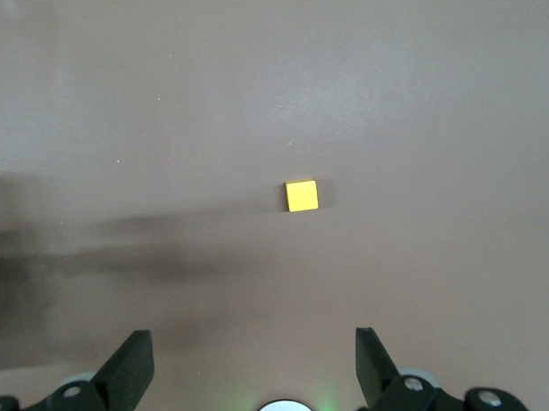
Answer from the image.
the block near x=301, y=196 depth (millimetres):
613
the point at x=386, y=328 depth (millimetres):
692
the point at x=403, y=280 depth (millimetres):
675
